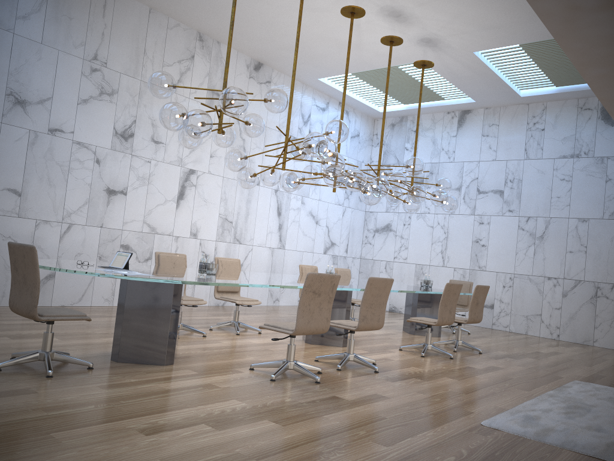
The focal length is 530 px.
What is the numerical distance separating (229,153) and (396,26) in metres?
4.02

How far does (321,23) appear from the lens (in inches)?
347

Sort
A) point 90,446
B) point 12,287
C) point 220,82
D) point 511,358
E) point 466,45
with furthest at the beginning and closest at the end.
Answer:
point 220,82, point 466,45, point 511,358, point 12,287, point 90,446

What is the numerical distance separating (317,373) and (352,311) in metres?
4.43

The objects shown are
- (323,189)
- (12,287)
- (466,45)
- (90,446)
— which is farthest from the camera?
(323,189)

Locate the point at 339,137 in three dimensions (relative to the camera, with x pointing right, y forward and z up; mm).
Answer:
(379, 6173, 1075)

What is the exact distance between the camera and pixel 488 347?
849 cm

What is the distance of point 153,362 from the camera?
485 centimetres

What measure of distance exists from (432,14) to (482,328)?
6790 millimetres

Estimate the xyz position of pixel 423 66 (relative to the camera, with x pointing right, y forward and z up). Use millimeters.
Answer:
(1961, 8989, 2772)

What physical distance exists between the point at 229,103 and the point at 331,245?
837 cm

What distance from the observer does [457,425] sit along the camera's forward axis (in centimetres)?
395

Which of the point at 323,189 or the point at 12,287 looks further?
the point at 323,189

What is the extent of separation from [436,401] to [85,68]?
694 cm

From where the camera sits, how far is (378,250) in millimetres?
13741

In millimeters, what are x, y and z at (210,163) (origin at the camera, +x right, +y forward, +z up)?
(-1820, 10056, 1264)

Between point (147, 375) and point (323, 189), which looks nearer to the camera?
point (147, 375)

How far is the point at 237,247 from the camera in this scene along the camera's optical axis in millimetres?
10676

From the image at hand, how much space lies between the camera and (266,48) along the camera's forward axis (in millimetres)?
10137

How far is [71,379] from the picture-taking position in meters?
4.09

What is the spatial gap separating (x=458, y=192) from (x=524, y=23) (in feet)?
16.3

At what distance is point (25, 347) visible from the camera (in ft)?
16.4

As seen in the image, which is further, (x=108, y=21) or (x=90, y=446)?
(x=108, y=21)
